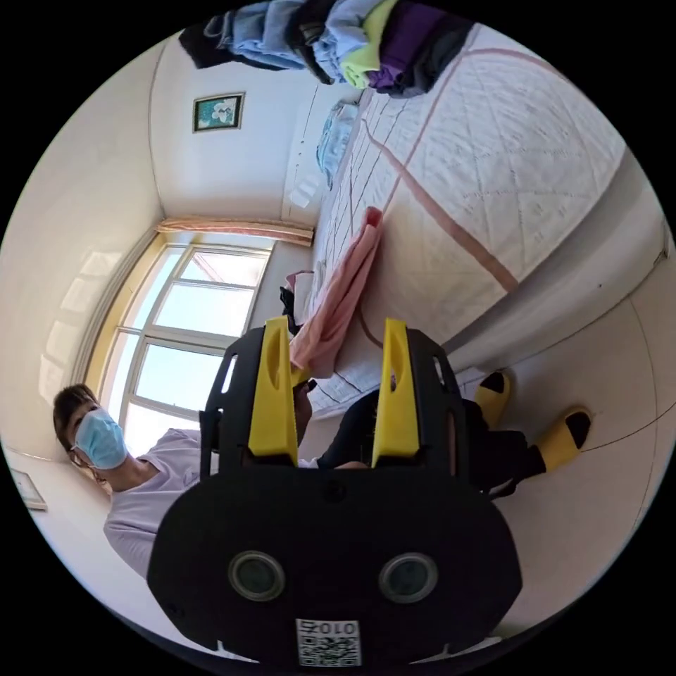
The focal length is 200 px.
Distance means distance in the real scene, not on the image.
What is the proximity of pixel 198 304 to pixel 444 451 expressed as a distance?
2.40 m

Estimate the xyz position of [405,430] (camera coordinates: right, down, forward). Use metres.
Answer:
(0.024, 0.030, 0.064)

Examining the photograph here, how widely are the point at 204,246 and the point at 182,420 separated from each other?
219.0 centimetres

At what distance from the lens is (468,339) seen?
195 millimetres

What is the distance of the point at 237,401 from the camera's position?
0.07 meters

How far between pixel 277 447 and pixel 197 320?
2.24 meters

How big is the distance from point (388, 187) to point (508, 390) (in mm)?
639

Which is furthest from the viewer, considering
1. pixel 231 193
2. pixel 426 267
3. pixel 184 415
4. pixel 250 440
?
pixel 231 193

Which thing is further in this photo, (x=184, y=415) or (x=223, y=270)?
(x=223, y=270)

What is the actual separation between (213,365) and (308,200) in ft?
6.82

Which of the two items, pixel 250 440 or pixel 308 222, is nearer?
pixel 250 440

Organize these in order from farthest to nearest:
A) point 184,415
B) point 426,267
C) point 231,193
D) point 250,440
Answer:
point 231,193 → point 184,415 → point 426,267 → point 250,440

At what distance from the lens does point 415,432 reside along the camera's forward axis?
0.06 meters

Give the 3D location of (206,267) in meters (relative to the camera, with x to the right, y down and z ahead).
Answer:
(-1.677, -0.990, 2.060)

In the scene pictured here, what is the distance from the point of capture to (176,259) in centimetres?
198.4

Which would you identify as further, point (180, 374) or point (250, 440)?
point (180, 374)

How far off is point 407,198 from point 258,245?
2.60 m

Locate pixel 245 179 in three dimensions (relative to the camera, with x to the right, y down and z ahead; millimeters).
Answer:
(-1052, -1858, 1602)

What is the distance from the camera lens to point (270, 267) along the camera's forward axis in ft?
6.58

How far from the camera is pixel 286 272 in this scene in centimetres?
201.5

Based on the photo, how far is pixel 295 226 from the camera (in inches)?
82.26

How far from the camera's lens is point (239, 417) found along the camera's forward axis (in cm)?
6.6

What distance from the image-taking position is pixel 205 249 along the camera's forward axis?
2.13 metres
